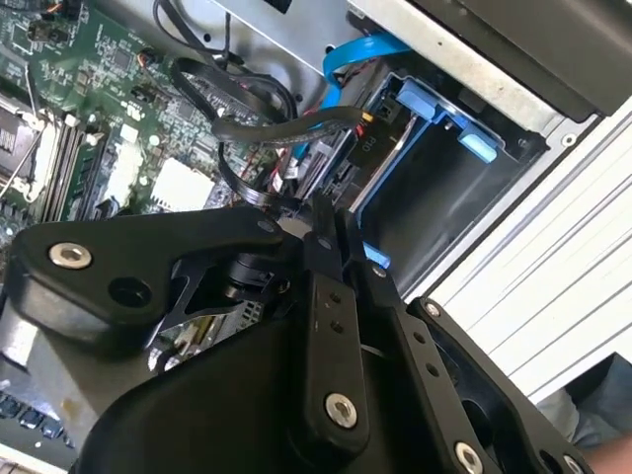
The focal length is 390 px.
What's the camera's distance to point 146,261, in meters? 0.081
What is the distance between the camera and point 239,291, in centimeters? 11.2
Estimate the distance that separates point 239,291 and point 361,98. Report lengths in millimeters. 108
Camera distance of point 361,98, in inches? 6.9
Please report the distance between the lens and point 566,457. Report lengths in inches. 3.1
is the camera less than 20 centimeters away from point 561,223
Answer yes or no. no
